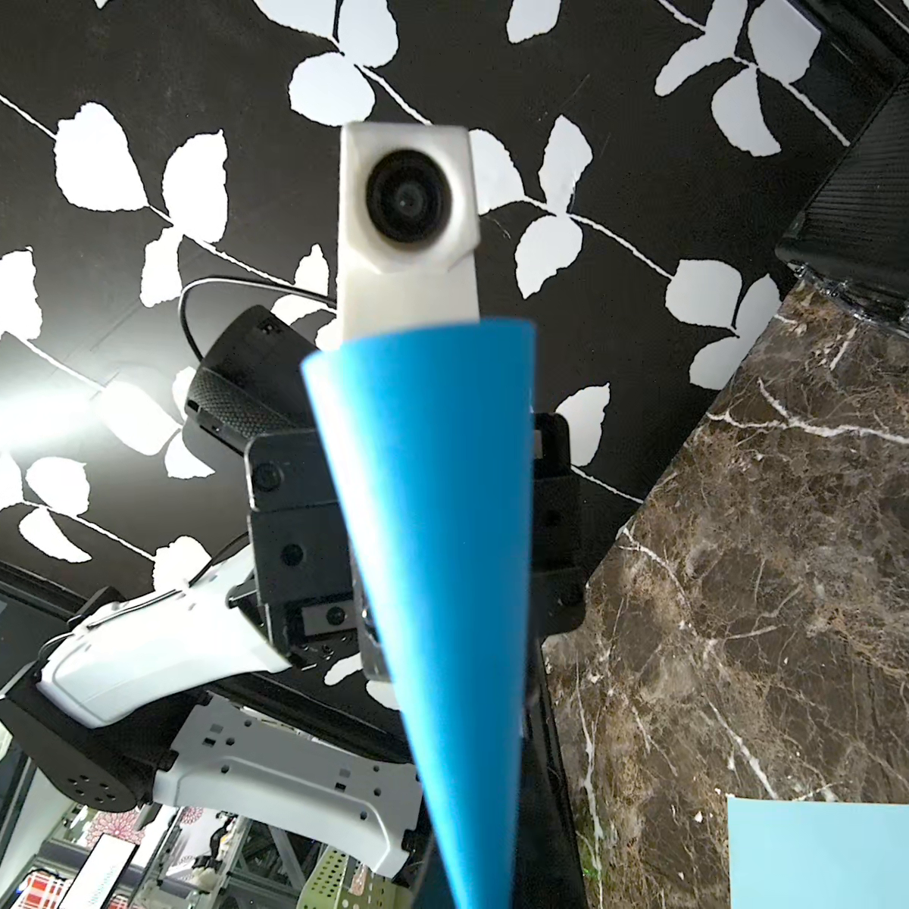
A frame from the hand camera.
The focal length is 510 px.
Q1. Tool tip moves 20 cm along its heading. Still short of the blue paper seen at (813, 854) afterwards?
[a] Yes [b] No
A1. [b]

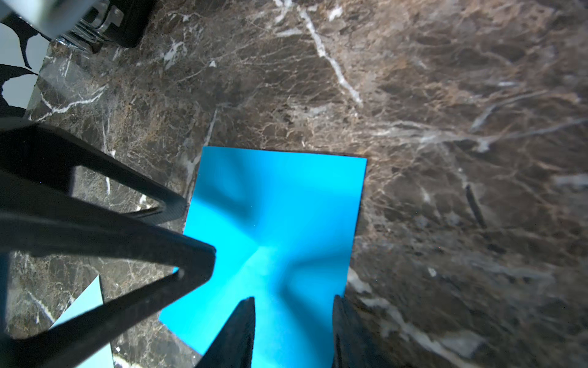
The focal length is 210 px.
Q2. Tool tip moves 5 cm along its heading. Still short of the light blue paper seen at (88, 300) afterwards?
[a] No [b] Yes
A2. [b]

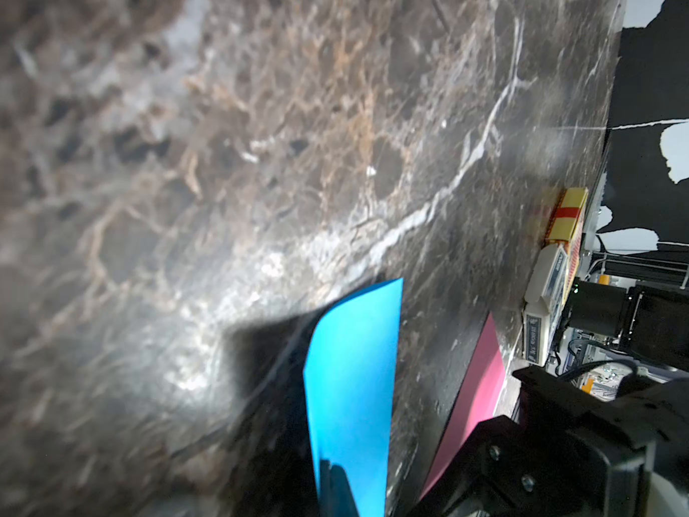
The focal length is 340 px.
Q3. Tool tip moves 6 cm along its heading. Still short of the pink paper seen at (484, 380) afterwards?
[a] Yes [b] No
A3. [a]

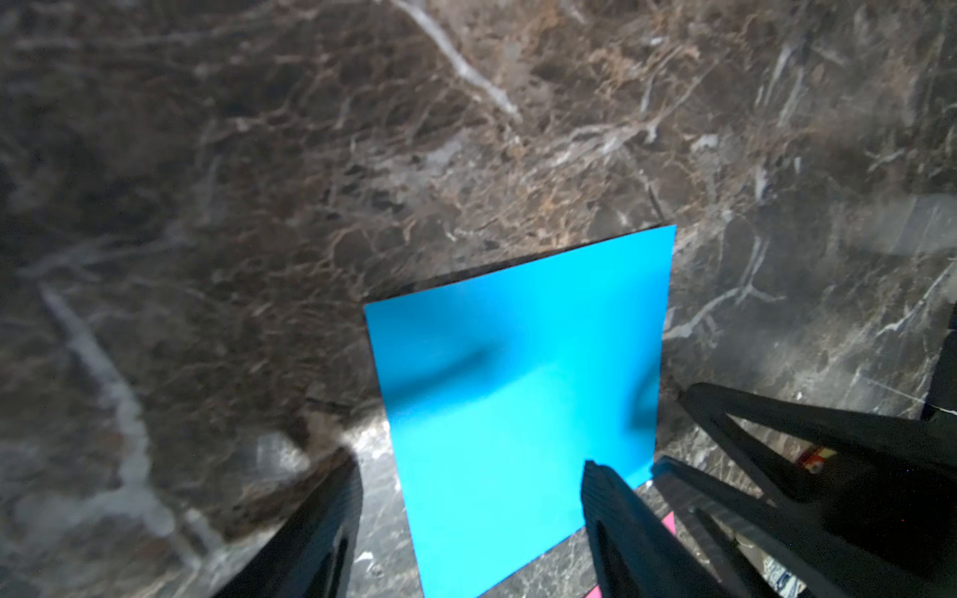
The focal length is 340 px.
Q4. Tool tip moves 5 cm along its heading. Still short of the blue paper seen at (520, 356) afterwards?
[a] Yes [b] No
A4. [b]

